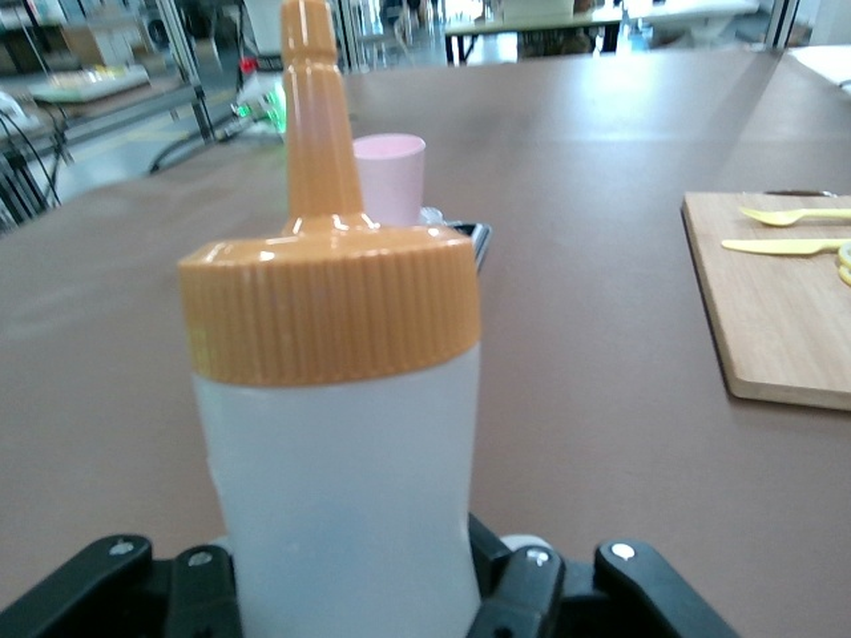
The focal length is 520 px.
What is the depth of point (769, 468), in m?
0.300
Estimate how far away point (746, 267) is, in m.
0.451
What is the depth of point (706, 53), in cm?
136.7
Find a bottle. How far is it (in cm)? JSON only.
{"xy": [333, 331], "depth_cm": 7.1}
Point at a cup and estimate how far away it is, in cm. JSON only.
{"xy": [391, 158], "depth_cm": 45.6}
